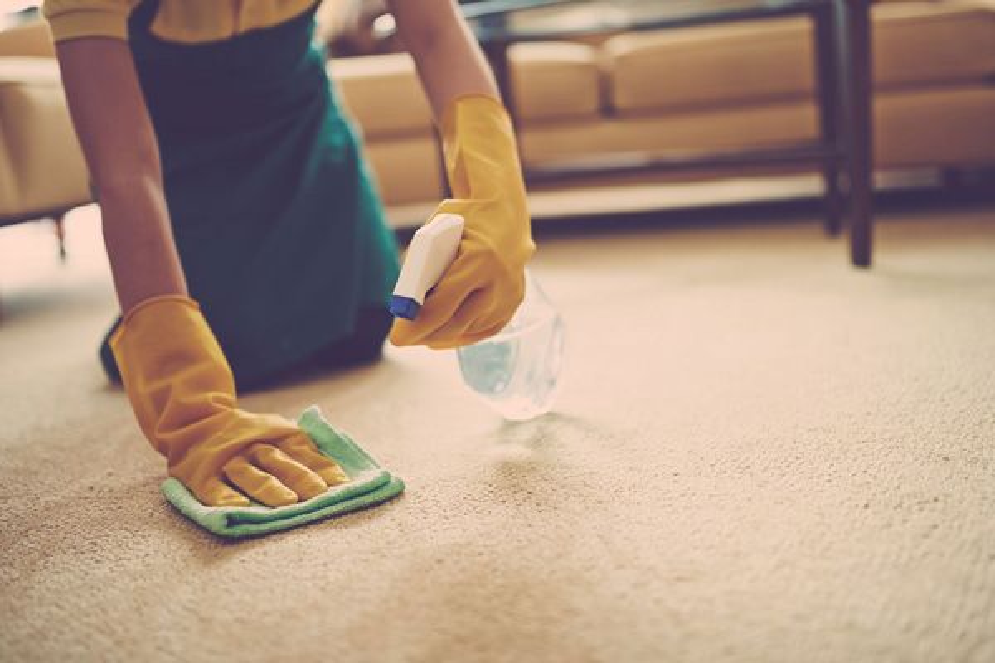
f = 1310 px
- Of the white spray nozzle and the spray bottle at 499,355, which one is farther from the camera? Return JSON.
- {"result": "spray bottle"}
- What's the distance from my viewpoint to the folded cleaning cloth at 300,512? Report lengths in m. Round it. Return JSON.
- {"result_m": 1.02}
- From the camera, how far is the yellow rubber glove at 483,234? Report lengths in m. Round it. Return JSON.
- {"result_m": 1.05}
